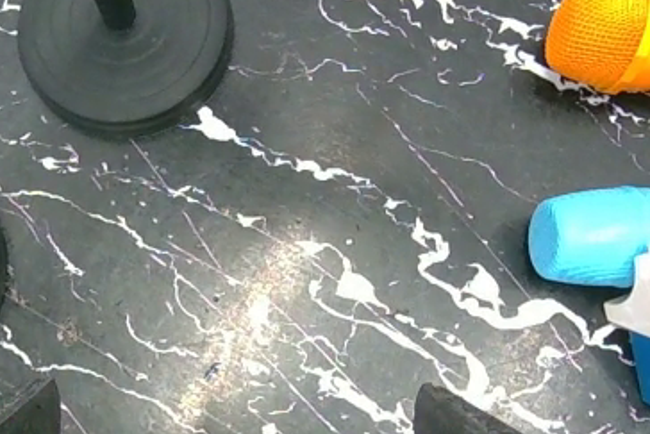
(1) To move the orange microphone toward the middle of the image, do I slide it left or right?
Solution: left
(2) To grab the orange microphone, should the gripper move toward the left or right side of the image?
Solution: right
